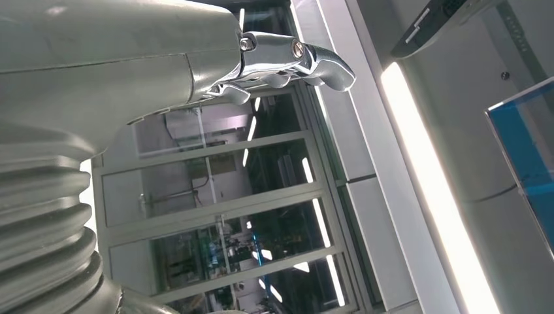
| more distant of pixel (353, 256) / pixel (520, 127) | Pixel (353, 256). |
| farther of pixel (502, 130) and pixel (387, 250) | Pixel (387, 250). |
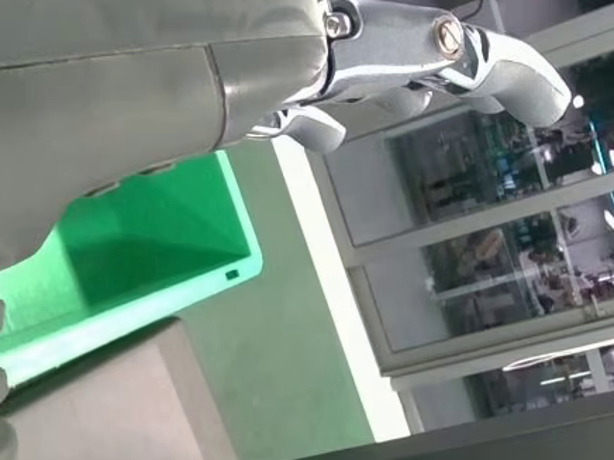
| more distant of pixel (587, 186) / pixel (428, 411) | Pixel (428, 411). |
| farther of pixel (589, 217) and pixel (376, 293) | Pixel (376, 293). |
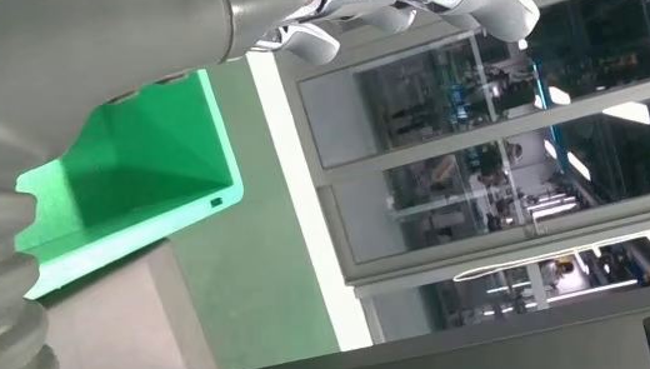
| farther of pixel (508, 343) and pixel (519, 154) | Pixel (519, 154). |
